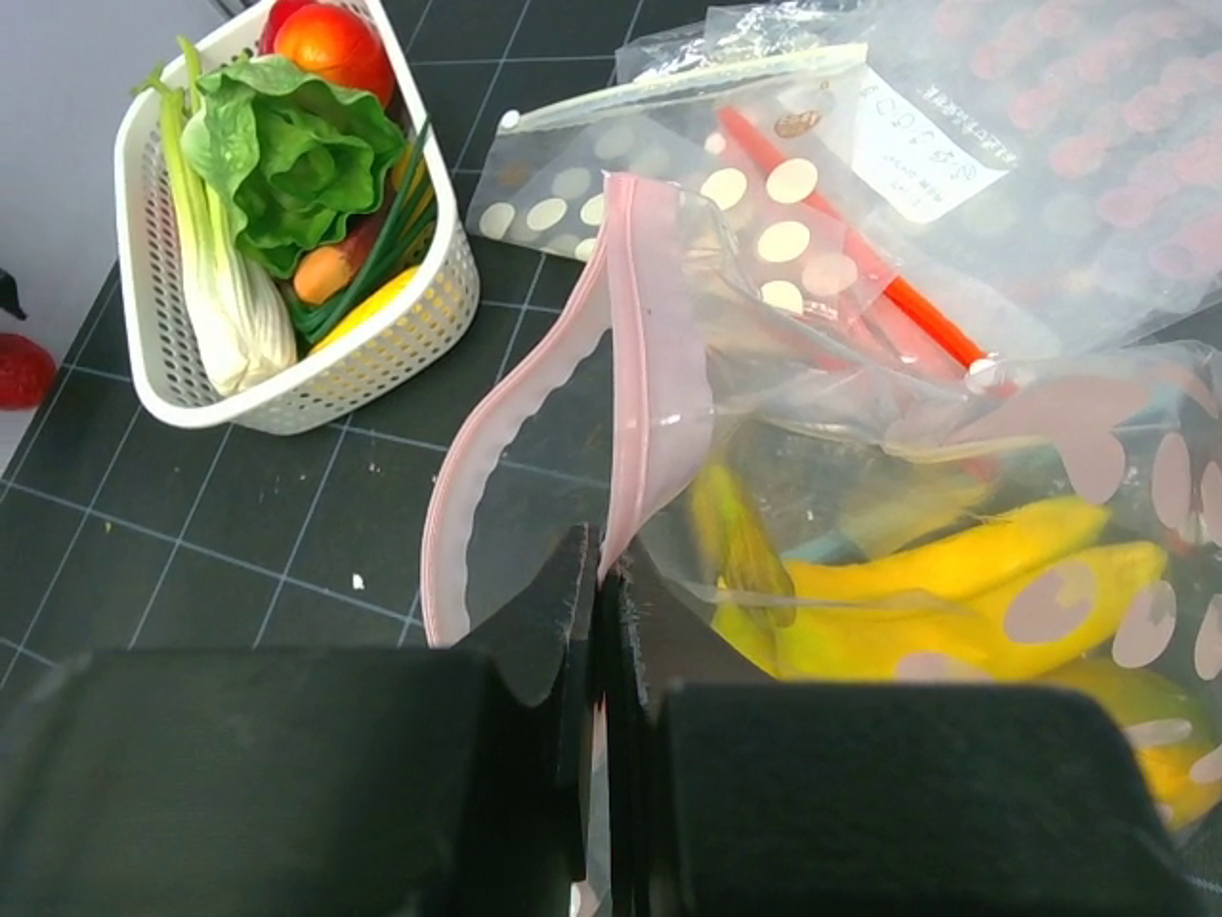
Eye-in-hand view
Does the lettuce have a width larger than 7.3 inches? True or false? false
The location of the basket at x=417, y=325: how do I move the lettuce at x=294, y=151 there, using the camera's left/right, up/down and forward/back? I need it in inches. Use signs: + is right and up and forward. 2.4, -3.6, 1.3
